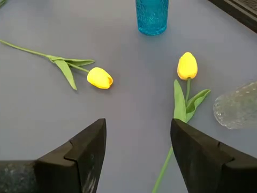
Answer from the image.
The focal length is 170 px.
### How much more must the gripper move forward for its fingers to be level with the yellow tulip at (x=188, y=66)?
19.6 cm more.

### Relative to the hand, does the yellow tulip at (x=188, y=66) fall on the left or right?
My answer: right.

